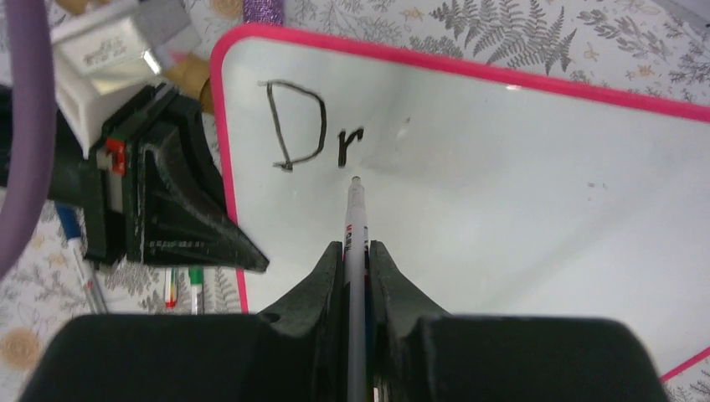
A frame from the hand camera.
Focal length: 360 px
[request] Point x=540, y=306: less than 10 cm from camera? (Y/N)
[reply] N.
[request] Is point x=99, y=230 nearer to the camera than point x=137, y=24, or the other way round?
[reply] Point x=137, y=24.
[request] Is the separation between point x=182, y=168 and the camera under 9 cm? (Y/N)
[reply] N.
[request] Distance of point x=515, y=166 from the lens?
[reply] 19 cm.
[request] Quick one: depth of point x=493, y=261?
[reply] 23 cm.
